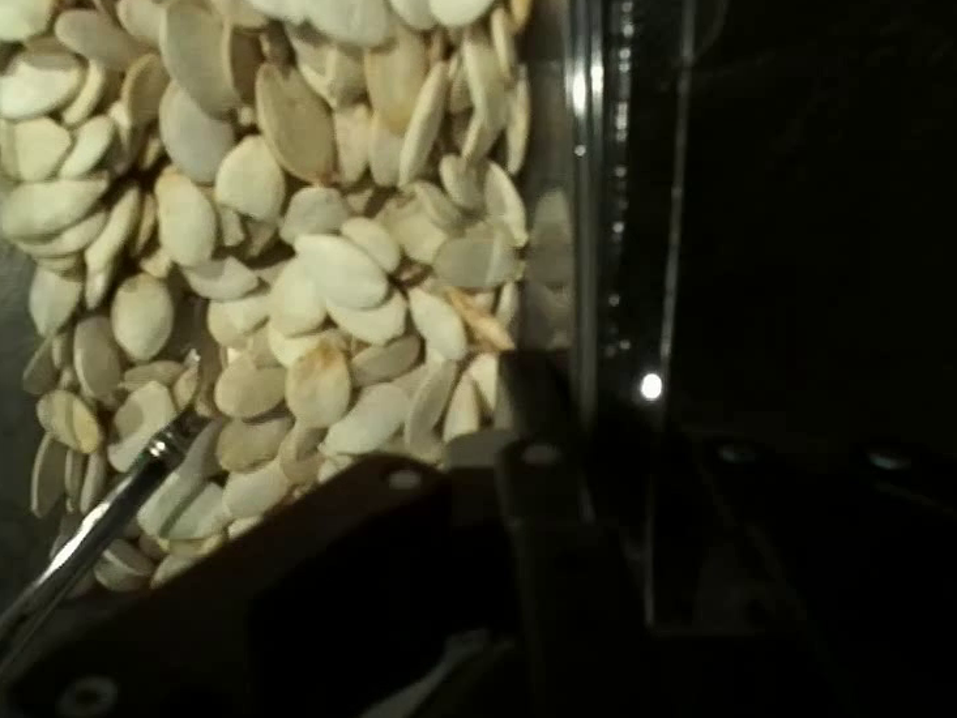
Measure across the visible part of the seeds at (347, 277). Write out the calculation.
Physical size ≈ 1.9 cm
Edges: (314, 236), (372, 307)
Size in pixels = √((372 - 314)² + (307 - 236)²) = 92 px
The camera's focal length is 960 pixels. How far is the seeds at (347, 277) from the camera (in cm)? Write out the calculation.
Depth = focal length · physical size / size in pixels = 960 · 1.9 / 92 = 19.8 cm
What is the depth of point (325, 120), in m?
0.193
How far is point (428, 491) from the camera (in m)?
0.118
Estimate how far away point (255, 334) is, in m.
0.213
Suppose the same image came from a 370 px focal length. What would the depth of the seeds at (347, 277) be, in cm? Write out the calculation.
Depth = focal length · physical size / size in pixels = 370 · 1.9 / 92 = 7.6 cm
